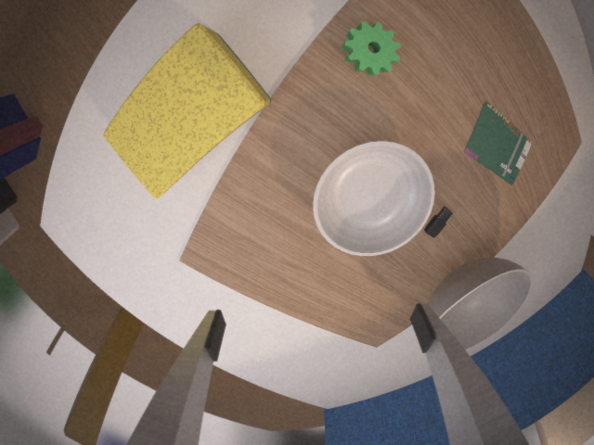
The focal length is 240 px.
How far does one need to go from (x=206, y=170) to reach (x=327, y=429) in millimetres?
690

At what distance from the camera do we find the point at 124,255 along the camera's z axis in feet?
0.787

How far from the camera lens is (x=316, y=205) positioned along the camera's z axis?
17.4cm

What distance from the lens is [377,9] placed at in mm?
116

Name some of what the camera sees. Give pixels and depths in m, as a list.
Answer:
- bowl [373,198]: 0.191 m
- card [497,144]: 0.160 m
- plug [438,222]: 0.198 m
- sponge [184,108]: 0.125 m
- gear [377,44]: 0.121 m

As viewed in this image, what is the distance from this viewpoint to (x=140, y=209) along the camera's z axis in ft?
0.678

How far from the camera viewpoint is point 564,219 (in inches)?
7.91

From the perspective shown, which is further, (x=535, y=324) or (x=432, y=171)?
(x=535, y=324)

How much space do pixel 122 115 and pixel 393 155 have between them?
19.8 cm

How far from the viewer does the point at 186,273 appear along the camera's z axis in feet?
0.819

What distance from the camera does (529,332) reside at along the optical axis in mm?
315

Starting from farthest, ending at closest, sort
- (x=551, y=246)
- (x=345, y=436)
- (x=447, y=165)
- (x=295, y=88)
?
(x=345, y=436), (x=551, y=246), (x=447, y=165), (x=295, y=88)

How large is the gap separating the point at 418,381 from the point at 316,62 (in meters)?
0.644

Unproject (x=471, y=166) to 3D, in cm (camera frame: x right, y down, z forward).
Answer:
(16.0, -5.1, 17.5)

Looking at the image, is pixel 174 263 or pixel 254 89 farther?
pixel 174 263

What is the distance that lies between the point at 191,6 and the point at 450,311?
43.5 cm

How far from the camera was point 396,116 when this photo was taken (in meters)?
0.159

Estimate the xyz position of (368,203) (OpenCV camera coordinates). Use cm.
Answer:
(6.0, -1.6, 19.4)
